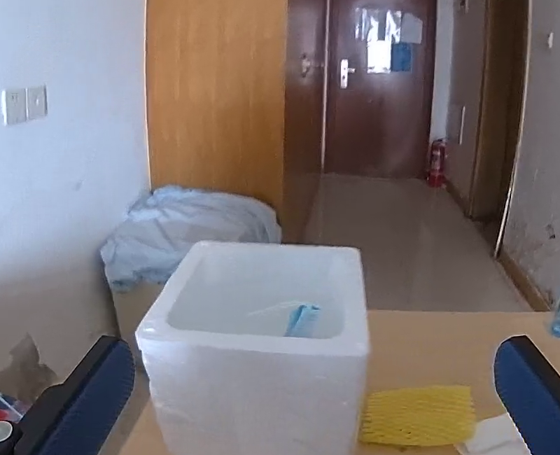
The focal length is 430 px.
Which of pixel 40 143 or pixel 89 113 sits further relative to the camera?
pixel 89 113

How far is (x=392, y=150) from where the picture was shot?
4021mm

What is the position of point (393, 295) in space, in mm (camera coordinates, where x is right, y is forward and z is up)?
(565, 2103, -347)

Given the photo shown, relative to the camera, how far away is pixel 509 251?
2.236m

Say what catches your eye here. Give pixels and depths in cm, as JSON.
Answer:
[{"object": "foam box", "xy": [255, 369], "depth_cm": 29.7}, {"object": "hallway floor", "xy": [402, 231], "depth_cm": 288.5}]

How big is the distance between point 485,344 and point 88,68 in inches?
52.58

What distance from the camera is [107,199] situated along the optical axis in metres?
1.463

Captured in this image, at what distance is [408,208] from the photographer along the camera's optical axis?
329.5 cm

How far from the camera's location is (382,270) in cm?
235.1

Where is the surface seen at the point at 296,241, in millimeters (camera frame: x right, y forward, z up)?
(89, 2331, -74)

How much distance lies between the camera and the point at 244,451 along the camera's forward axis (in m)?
0.336

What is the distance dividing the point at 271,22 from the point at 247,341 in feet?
4.841

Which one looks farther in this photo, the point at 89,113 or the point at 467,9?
the point at 467,9

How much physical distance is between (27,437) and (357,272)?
35.0 cm

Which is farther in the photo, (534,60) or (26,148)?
(534,60)

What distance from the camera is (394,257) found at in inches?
98.31

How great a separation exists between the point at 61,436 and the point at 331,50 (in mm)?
4095

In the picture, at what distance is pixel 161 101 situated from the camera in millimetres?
1677
